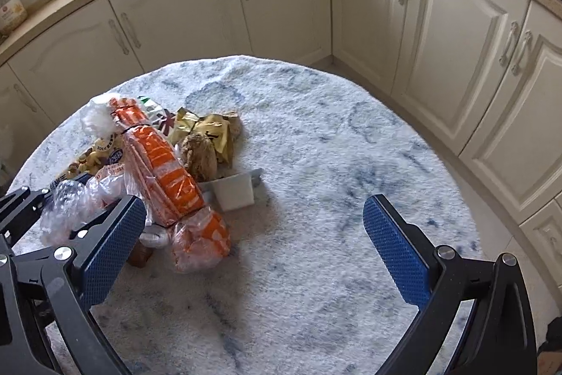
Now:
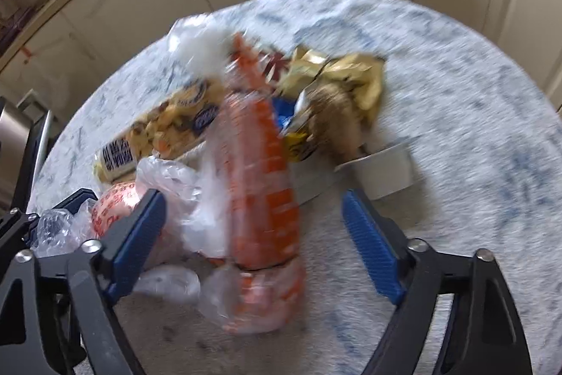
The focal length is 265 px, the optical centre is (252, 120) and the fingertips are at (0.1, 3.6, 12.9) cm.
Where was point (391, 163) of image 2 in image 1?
[238, 186]
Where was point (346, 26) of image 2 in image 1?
[225, 88]
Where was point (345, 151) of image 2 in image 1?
[209, 175]
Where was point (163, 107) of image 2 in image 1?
[88, 153]
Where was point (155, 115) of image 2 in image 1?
[83, 159]
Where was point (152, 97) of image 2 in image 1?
[84, 149]
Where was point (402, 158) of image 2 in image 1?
[248, 183]
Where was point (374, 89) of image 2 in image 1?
[223, 139]
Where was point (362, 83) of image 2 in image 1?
[217, 135]
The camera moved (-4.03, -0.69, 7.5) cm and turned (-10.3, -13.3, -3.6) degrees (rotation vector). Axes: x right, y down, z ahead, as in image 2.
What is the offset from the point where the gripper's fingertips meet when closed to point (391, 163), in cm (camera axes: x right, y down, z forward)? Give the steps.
Match in image 1: (238, 186)
Lens distortion: too large to triangulate
Depth by eye ≈ 12.8 cm
Right of the camera ≈ 7.6 cm
Down from the camera ≈ 2.3 cm
Offset = (right, down, depth) − fingertips = (7.6, 2.3, 12.8) − (0.1, 3.6, 12.9) = (7.5, -1.3, -0.1) cm
Between the fingers? no
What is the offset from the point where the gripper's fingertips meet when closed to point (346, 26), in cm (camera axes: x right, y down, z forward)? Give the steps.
Match in image 1: (225, 88)
Lens distortion: too large to triangulate
Depth by eye ≈ 21.1 cm
Right of the camera ≈ 8.3 cm
Down from the camera ≈ -8.3 cm
Offset = (right, down, depth) − fingertips = (8.3, -8.3, 21.1) − (0.1, 3.6, 12.9) = (8.2, -11.9, 8.2) cm
Between the fingers? no
